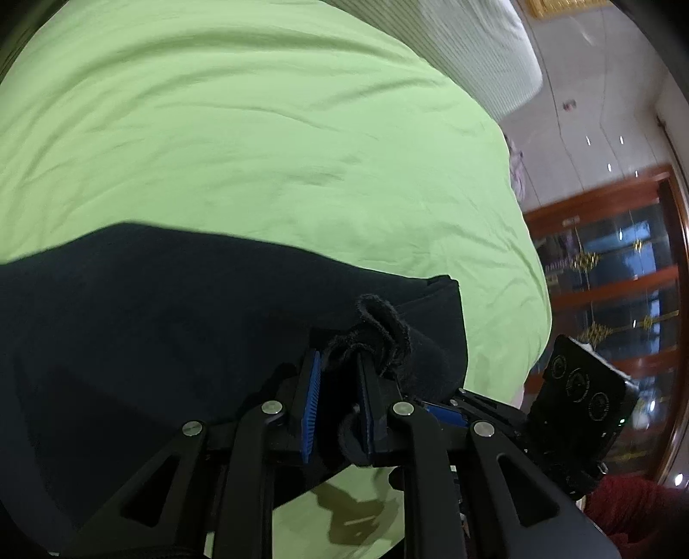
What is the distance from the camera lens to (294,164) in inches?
7.87

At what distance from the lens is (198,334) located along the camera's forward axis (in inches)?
4.77

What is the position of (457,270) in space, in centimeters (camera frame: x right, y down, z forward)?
(14.7, -2.0, 30.4)

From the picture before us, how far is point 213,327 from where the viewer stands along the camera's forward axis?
4.90 inches

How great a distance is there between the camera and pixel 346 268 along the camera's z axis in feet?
0.604

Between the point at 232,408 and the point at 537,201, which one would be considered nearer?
the point at 232,408

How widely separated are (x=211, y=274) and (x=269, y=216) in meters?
0.068

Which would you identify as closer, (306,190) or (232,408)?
(232,408)

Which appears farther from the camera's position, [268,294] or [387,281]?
[387,281]

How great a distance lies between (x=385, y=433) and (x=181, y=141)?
0.702 feet

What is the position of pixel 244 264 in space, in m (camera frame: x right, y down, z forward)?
(-0.051, -0.012, 0.139)

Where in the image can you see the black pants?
(150, 326)

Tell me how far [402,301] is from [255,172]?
15.3 centimetres

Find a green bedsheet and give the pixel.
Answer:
(258, 128)

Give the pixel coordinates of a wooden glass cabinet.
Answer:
[611, 280]

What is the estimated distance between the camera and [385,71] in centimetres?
31.5

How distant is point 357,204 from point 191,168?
0.464 feet

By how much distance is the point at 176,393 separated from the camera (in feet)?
0.370

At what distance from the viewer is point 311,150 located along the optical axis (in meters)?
0.214

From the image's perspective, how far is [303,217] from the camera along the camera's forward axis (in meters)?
0.192
